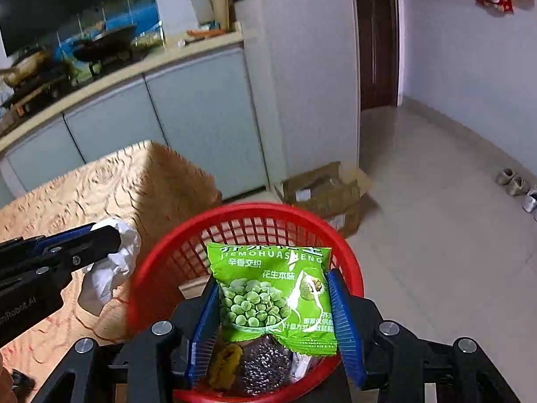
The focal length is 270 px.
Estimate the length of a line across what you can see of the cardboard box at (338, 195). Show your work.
Actual size ≈ 27.9 cm
Edges: (301, 173), (362, 209)
Size in the image = √((362 - 301)² + (209 - 173)²) = 71 px
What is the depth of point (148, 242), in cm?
30.4
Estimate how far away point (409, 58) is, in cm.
171.5
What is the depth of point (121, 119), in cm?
87.4
